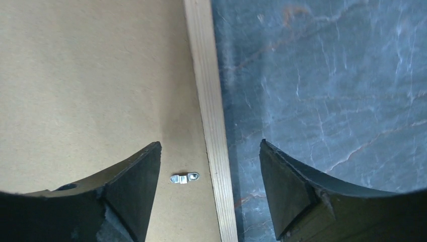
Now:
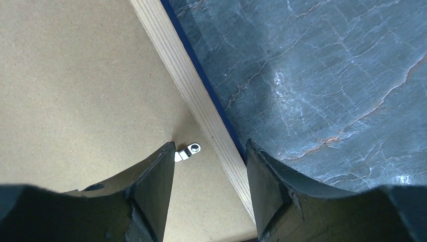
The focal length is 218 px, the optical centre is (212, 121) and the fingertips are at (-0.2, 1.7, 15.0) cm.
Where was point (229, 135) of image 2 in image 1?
[229, 171]
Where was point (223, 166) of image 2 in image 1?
[214, 195]
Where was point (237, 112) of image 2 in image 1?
[234, 154]
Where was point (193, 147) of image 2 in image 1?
[192, 176]
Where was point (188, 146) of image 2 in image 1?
[188, 174]
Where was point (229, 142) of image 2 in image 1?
[227, 176]
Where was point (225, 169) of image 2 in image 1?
[216, 197]
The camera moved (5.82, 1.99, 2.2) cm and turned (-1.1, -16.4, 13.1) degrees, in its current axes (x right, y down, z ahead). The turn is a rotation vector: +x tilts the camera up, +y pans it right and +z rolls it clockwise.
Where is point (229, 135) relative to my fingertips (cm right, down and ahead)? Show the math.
In image 1: (229, 171)
Lens distortion: small
Corrected for the turn = (229, 171) rotated by (1.1, 16.4, -13.1) degrees = (306, 157)
Disparity in x = 306 - 229 = 77 px
Pixels from centre = 306 - 212 = 94 px
Depth = (focal length * move right - pixels from centre * move ahead) / disparity = (218 * 5.82 - 94 * 2.2) / 77 = (1268.76 - 206.8) / 77 = 1061.96 / 77 = 13.8 cm
Right of the camera = (x - centre x) * depth / focal length = (229 - 212) * 13.8 / 218 = 1.1 cm
Down from the camera = (y - centre y) * depth / focal length = (135 - 121) * 13.8 / 218 = 0.9 cm
From the fingertips = (right, down, depth) - fingertips = (1.1, 0.9, 13.8) - (-0.2, 1.7, 15.0) = (1.3, -0.8, -1.2) cm
Between the fingers? maybe
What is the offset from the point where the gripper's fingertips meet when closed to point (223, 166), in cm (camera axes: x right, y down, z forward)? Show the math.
In image 1: (214, 195)
Lens distortion: small
Corrected for the turn = (214, 195) rotated by (1.1, 16.4, -13.1) degrees = (295, 185)
Disparity in x = 295 - 223 = 72 px
Pixels from centre = 295 - 212 = 83 px
Depth = (focal length * move right - pixels from centre * move ahead) / disparity = (218 * 5.82 - 83 * 2.2) / 72 = (1268.76 - 182.6) / 72 = 1086.16 / 72 = 15.1 cm
Right of the camera = (x - centre x) * depth / focal length = (223 - 212) * 15.1 / 218 = 0.8 cm
Down from the camera = (y - centre y) * depth / focal length = (166 - 121) * 15.1 / 218 = 3.1 cm
From the fingertips = (right, down, depth) - fingertips = (0.8, 3.1, 15.1) - (-0.2, 1.7, 15.0) = (1.0, 1.4, 0.1) cm
Between the fingers? maybe
